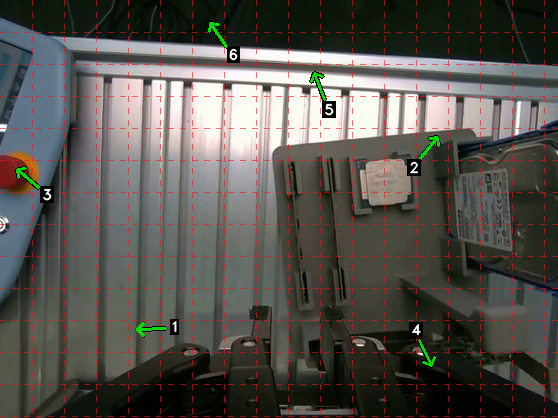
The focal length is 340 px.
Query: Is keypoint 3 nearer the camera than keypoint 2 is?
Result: yes
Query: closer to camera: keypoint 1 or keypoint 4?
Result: keypoint 4
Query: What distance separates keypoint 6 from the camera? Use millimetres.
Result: 1145
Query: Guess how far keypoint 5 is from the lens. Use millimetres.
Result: 347
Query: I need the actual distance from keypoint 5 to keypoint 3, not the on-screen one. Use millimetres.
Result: 284
